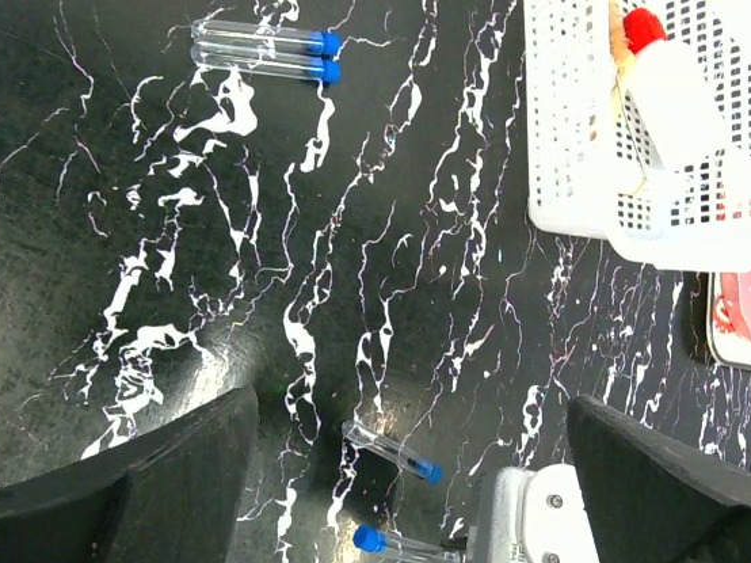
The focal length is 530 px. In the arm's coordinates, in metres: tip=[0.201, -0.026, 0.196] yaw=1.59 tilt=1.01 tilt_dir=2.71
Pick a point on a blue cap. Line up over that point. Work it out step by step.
Blue cap: at (369, 539)
Where the gripper would land: (227, 363)
Offset right in the picture: about 0.061 m
Offset up in the picture: about -0.096 m
Picture right, in the arm's axes = (cos(yaw), sin(yaw)) = (cos(1.59), sin(1.59)) = (-0.019, 1.000)
Picture up, in the arm's axes = (-sin(yaw), cos(yaw)) = (-1.000, -0.019)
Move = offset right * picture right + offset up * picture up = 0.061 * (-0.019, 1.000) + (-0.096) * (-1.000, -0.019) = (0.095, 0.063) m
Target = tip + move = (0.201, -0.026) + (0.095, 0.063) = (0.296, 0.037) m
Distance to move = sqrt(0.095^2 + 0.063^2) = 0.114 m
Lined up before moving (within 0.02 m)? 0.114 >= 0.02, so no
